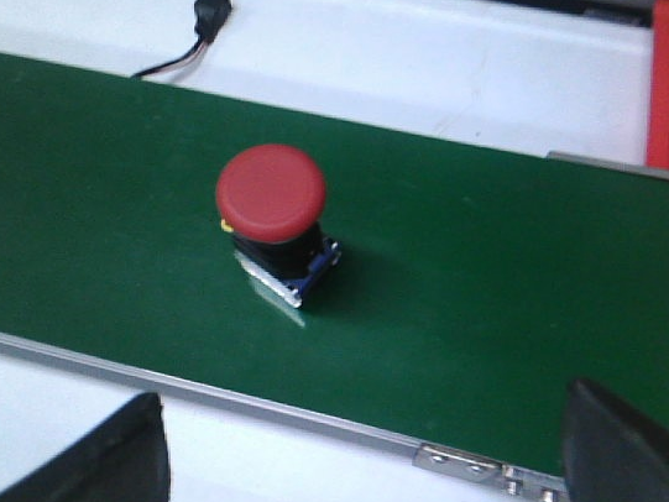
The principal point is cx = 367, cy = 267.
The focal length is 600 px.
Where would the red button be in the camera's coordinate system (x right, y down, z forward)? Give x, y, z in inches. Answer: (-1.3, -1.1, 8.2)
